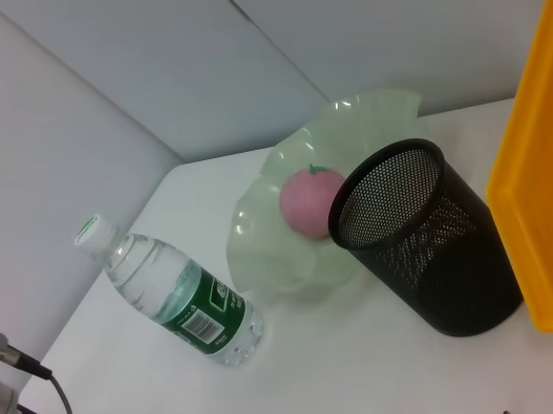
Would you say the surface at x=318, y=311 lies more than 110 cm from where the camera is?
Answer: no
hey which is further back, the surface at x=108, y=230 or the surface at x=103, y=364
Use a full sentence.
Answer: Between the surface at x=108, y=230 and the surface at x=103, y=364, the greater distance from the camera belongs to the surface at x=103, y=364.
From the camera's point of view, is the surface at x=168, y=283 or the surface at x=245, y=68 farther away? Use a full sentence.
Answer: Of the surface at x=245, y=68 and the surface at x=168, y=283, the more remote from the camera is the surface at x=245, y=68.
What's the z-distance of the surface at x=538, y=138 from the camera? Use a full sentence.
Answer: The camera sees the surface at x=538, y=138 at a depth of 30.7 cm.
